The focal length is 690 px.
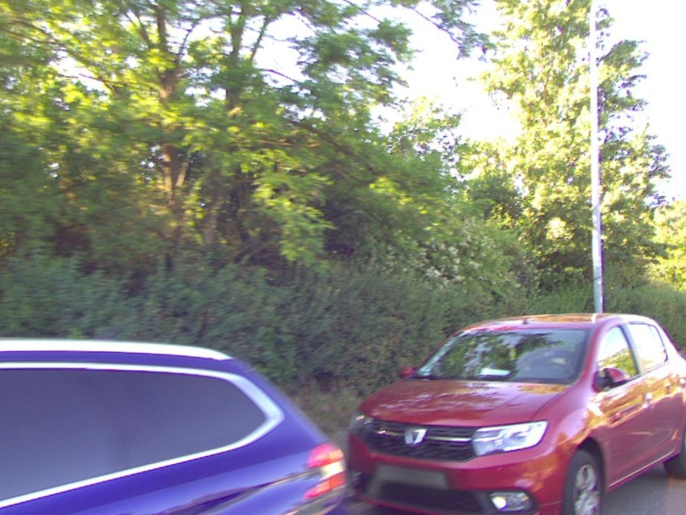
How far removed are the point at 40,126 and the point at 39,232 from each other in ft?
4.06

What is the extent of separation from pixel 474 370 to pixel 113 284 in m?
4.08

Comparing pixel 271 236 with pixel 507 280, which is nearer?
pixel 271 236

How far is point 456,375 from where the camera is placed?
5.81m

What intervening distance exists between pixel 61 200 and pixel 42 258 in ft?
2.96

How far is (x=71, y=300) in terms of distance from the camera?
20.0ft

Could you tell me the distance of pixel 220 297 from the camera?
7597 mm

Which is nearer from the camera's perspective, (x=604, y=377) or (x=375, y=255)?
(x=604, y=377)

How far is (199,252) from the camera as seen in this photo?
858 cm

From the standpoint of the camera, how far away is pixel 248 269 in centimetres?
953

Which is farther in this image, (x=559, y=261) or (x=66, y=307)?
(x=559, y=261)

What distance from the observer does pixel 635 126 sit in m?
40.3

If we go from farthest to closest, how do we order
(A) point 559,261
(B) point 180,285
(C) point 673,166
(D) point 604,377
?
(C) point 673,166 → (A) point 559,261 → (B) point 180,285 → (D) point 604,377

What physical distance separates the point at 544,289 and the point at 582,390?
11.4 meters

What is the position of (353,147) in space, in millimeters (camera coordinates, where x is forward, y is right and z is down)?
(8758, 95, -1290)

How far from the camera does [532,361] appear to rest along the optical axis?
6867 mm

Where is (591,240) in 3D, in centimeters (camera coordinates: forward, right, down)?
(1657, 529, -33)

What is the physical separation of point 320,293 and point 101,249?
298 centimetres

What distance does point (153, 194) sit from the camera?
830cm

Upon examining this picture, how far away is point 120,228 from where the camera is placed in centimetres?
715

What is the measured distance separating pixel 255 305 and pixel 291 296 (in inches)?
53.3

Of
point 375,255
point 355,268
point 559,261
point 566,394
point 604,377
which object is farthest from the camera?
point 559,261

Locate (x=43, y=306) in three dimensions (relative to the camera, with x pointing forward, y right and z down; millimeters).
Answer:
(5914, -2695, 416)
